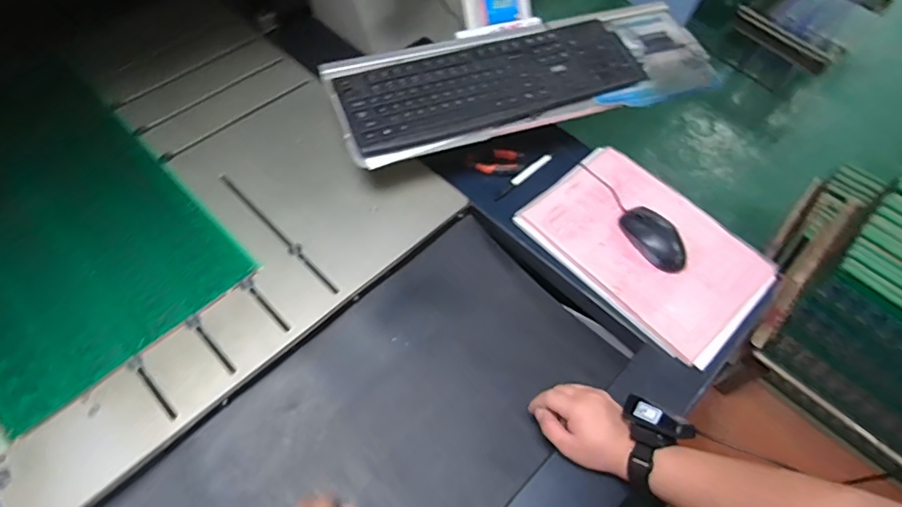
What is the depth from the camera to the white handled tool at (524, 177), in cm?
82.6
